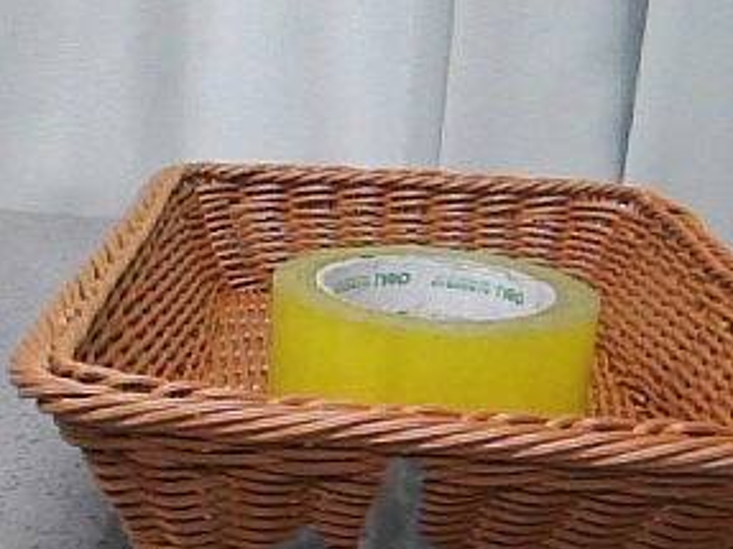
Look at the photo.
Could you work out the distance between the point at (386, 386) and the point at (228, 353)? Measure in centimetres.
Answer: 15.1 cm.
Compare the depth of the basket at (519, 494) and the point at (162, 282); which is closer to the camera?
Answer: The basket at (519, 494).
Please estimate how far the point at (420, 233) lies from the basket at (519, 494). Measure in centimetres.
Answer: 31.4 cm.
